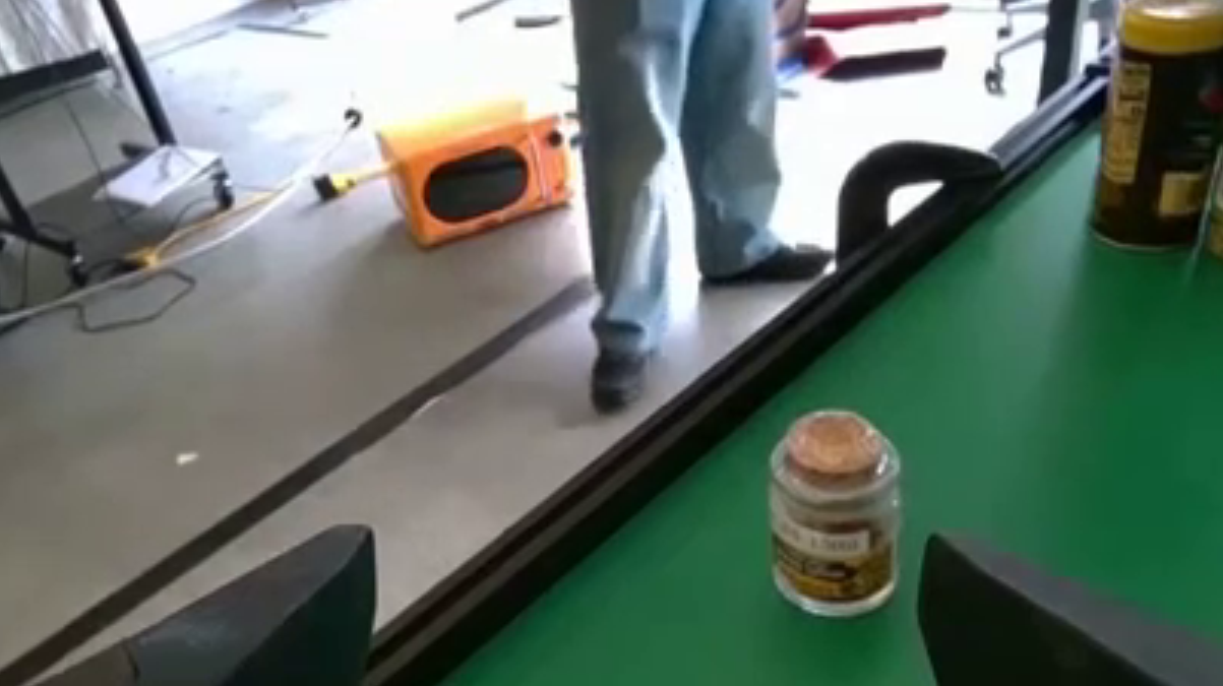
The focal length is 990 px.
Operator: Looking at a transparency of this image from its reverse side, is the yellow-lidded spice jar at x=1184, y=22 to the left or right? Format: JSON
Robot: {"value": "left"}
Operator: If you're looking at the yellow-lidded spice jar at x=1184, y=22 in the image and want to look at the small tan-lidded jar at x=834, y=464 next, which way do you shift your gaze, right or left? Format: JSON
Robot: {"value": "left"}
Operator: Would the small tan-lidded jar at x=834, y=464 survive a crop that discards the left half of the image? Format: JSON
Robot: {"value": "yes"}
